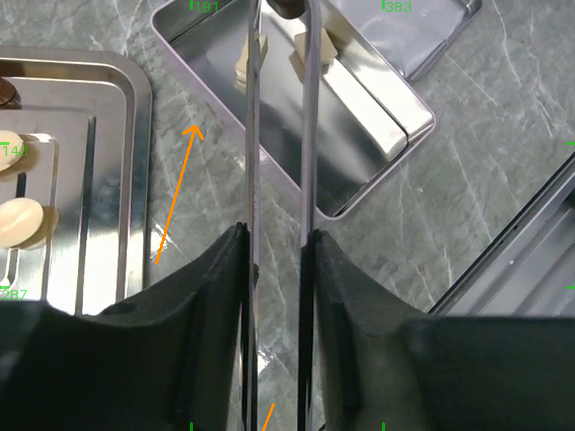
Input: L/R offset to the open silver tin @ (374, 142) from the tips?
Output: right: 2.7 inches
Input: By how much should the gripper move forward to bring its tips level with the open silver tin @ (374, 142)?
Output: about 6.2 inches
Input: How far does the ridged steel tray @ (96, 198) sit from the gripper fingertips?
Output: about 7.7 inches
